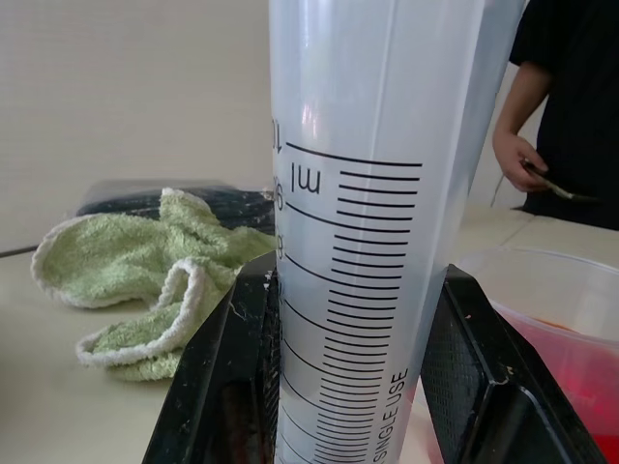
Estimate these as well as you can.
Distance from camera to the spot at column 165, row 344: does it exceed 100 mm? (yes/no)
Yes.
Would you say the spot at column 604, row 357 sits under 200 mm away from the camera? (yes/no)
Yes.
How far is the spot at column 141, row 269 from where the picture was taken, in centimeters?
The depth is 33 cm.
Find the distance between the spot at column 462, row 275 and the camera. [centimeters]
Looks like 8 cm.
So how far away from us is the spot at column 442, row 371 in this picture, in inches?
3 in, roughly.
